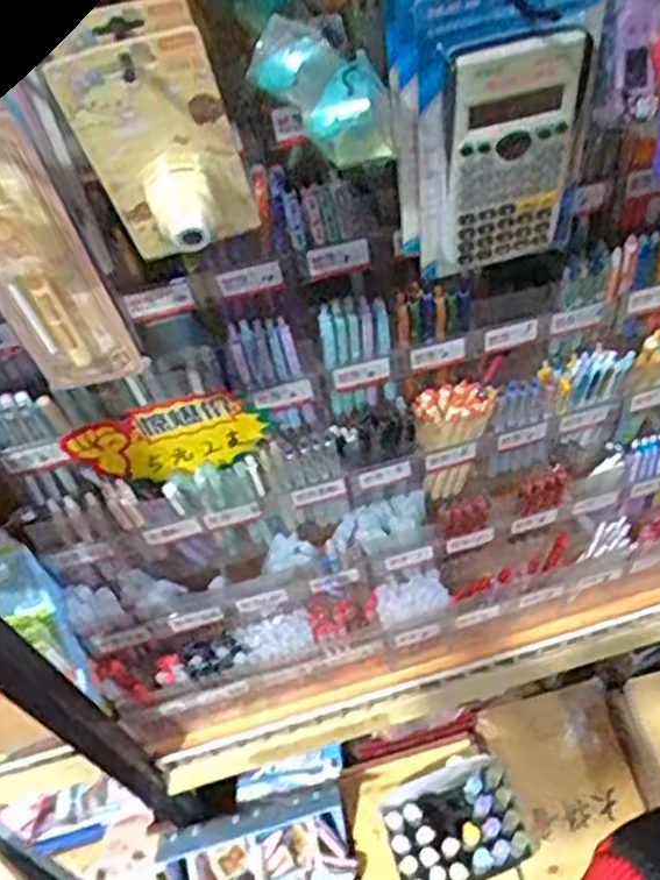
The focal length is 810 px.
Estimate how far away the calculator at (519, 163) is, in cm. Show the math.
Endpoints: (521, 38), (510, 260)
Real size ≈ 13.0 cm
Size in the image = sqrt((521 - 510)^2 + (260 - 38)^2) = 222 px
Distance from the camera = focal length * real size / size in the image = 810 * 13.0 / 222 = 47.4 cm
